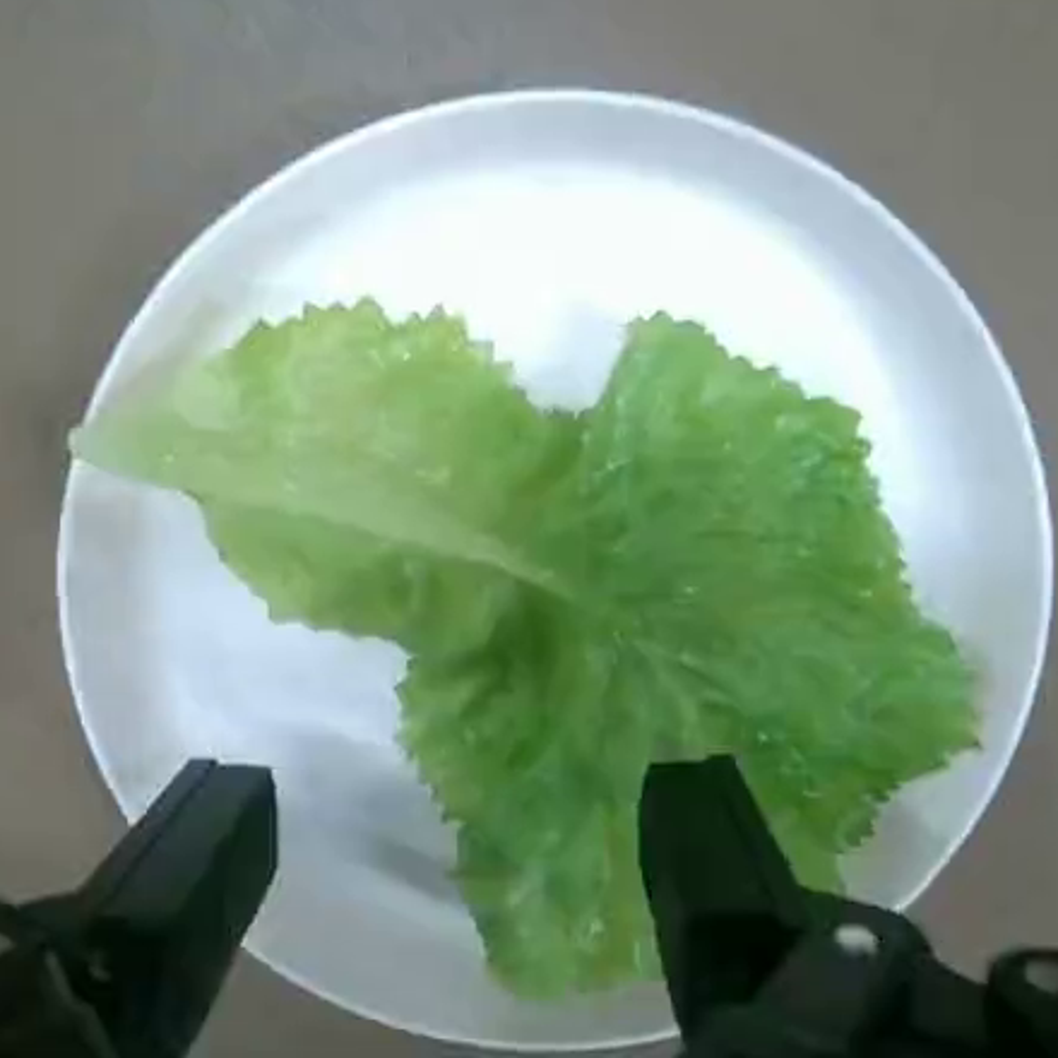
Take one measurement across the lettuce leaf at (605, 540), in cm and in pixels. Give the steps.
Physical size ≈ 10.1 cm
Opposite edges: (403, 704), (796, 387)
Size in the image = √((796 − 403)² + (704 − 387)²) = 505 px
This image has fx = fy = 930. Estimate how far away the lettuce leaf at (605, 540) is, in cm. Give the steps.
Distance = focal length × physical size / size in the image = 930 × 10.1 / 505 = 18.6 cm
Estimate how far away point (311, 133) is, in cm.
17.8
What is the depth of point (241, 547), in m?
0.177
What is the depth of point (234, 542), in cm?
17.7
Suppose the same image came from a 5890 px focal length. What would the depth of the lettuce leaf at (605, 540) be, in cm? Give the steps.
Distance = focal length × physical size / size in the image = 5890 × 10.1 / 505 = 117.8 cm
